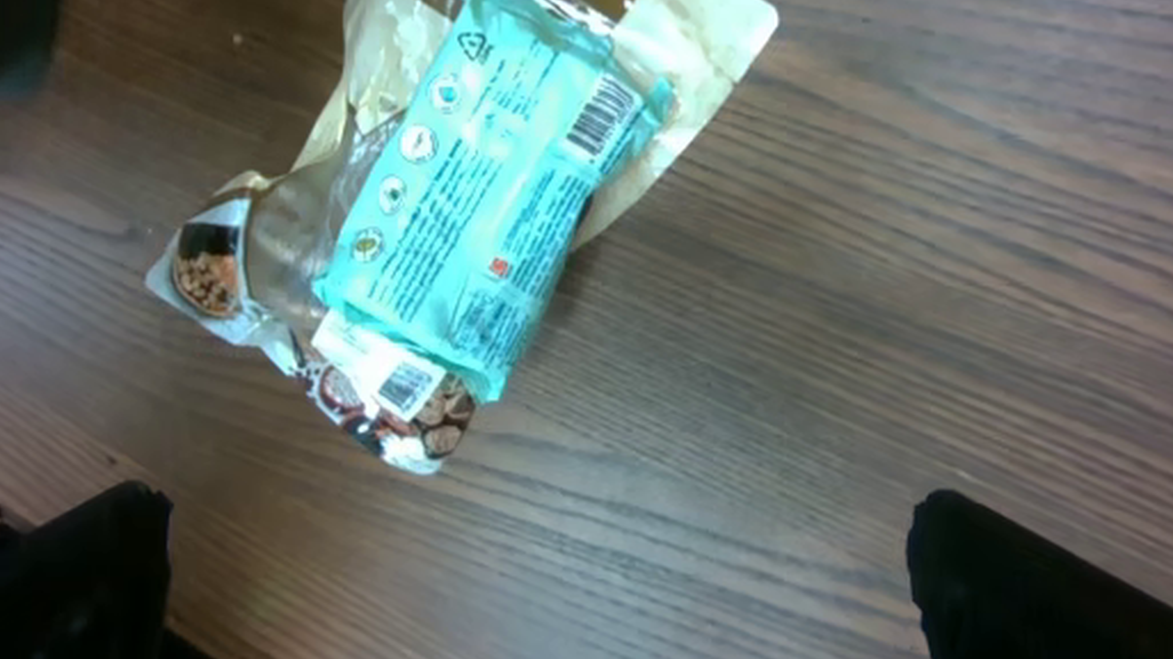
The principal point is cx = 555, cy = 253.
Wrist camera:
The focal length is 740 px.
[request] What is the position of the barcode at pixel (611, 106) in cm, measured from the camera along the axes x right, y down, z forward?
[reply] (1.8, -4.7, 23.8)
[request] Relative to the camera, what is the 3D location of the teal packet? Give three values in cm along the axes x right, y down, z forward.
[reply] (-0.8, -4.2, 23.9)
